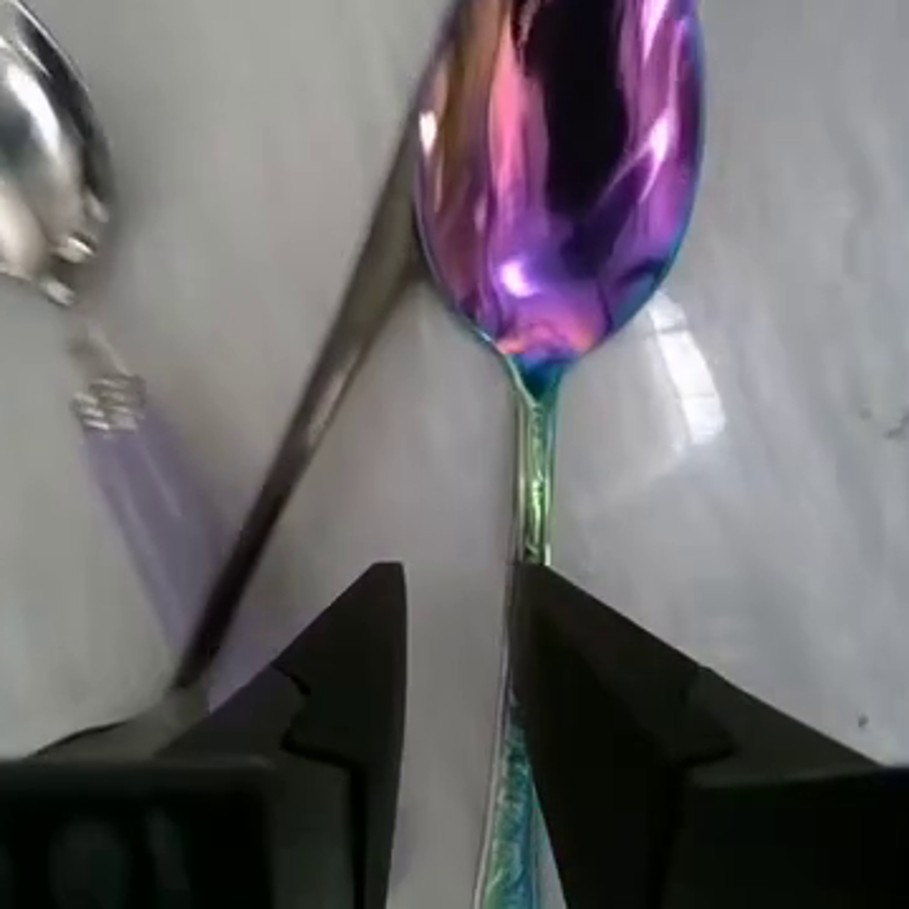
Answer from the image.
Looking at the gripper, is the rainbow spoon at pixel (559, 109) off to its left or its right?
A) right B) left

A

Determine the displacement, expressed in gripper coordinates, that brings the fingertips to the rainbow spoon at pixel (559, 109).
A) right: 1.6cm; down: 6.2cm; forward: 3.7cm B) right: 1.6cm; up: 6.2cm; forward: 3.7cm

B

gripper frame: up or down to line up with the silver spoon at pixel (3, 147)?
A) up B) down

A

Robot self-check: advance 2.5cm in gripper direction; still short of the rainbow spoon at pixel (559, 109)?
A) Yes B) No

A

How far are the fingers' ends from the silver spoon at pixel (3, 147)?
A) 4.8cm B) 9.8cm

B

